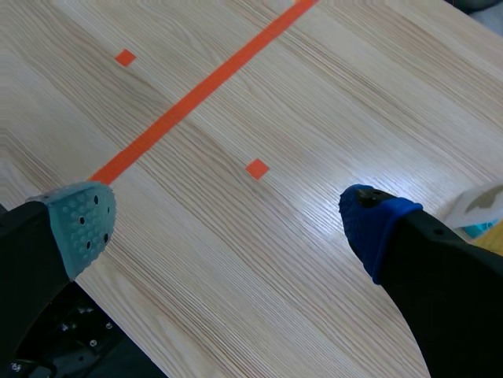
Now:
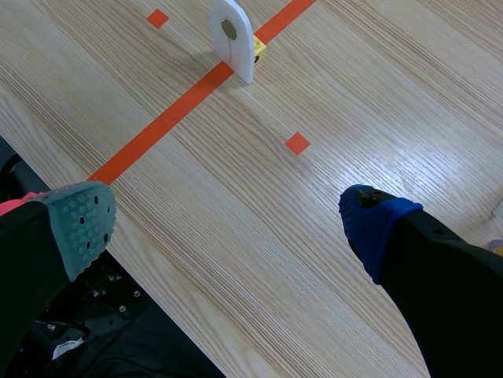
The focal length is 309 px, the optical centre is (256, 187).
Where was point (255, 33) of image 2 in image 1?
[217, 69]
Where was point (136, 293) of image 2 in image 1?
[108, 325]
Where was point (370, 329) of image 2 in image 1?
[333, 344]
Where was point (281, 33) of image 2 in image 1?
[241, 69]
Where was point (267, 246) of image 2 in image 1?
[231, 268]
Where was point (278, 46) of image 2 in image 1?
[239, 81]
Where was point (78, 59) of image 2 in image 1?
[48, 96]
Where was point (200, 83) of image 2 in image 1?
[166, 115]
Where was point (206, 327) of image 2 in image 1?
[171, 352]
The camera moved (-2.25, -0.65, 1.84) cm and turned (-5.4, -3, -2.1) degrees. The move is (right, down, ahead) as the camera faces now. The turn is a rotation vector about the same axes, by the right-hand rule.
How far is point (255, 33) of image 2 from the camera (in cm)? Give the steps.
In image 1: (217, 69)
Lens distortion: small
Corrected for the turn = (217, 69) rotated by (5.4, 3, 2.1) degrees = (237, 34)
Disparity in x = 237 - 255 = -18 px
Pixels from centre = 237 - 256 = -19 px
Depth = (focal length × move right - pixels from centre × move ahead) / disparity = (309 × (-2.25) - (-19) × 1.84) / (-18) = (-695.25 - (-34.96)) / (-18) = -660.29 / (-18) = 36.7 cm
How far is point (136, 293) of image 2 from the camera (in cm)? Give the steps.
In image 1: (108, 325)
Lens distortion: small
Corrected for the turn = (108, 325) rotated by (5.4, 3, 2.1) degrees = (128, 284)
Disparity in y = 284 - 293 = -9 px, too small to triangulate
Depth ≈ 47.4 cm
